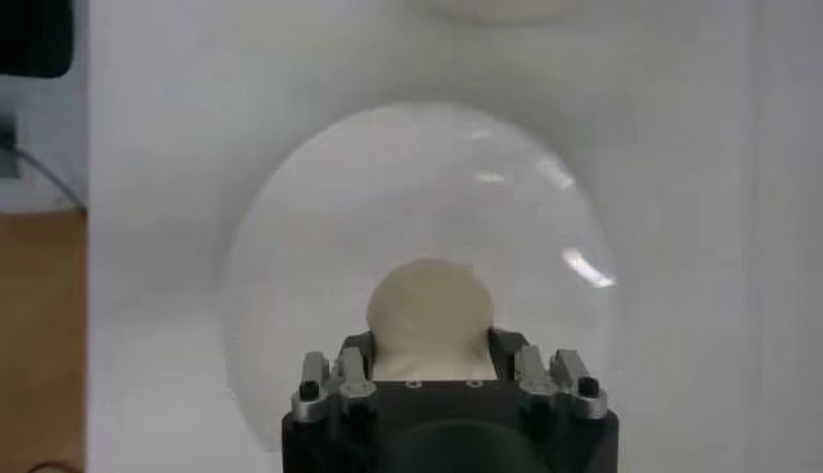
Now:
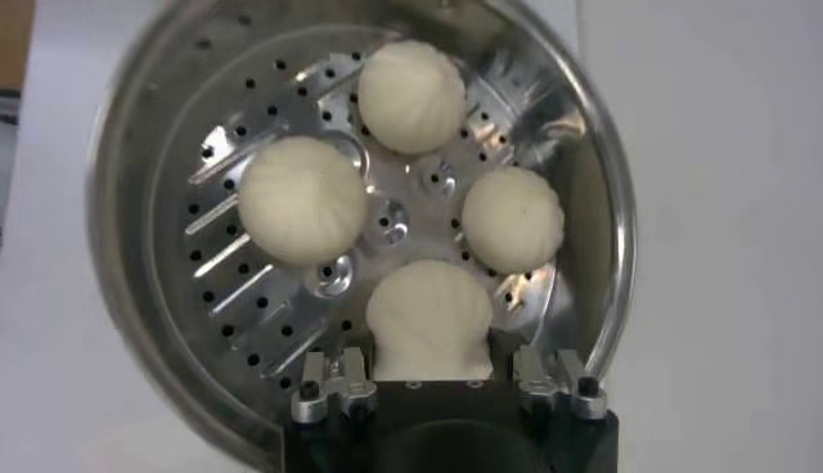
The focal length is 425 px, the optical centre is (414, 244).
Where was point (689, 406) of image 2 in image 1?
out of view
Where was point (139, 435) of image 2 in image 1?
[255, 28]
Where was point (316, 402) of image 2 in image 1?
on the gripper
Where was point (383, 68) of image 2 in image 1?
out of view
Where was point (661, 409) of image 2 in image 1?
out of view
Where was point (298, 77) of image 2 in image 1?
out of view
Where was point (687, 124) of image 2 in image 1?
out of view
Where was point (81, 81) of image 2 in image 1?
out of view
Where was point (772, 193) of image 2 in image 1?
out of view
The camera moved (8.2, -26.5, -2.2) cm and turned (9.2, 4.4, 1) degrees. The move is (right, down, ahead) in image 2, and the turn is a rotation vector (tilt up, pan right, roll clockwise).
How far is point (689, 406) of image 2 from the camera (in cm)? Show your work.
Same point in image 1: out of view, so can't triangulate
Depth ≈ 43.9 cm
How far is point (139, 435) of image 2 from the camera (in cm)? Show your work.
Same point in image 1: (255, 28)
Lens distortion: small
With the camera's turn undone = (255, 28) rotated by (-9.2, -4.4, -1) degrees = (225, 106)
Shift in y = 106 − 435 = -329 px
Pixels from centre = 106 − 244 = -138 px
Depth = (focal length × move down − pixels from centre × move ahead) / shift = (425 × (-26.5) − (-138) × (-2.2)) / (-329) = (-11262.5 − 303.6) / (-329) = -11566.1 / (-329) = 35.2 cm
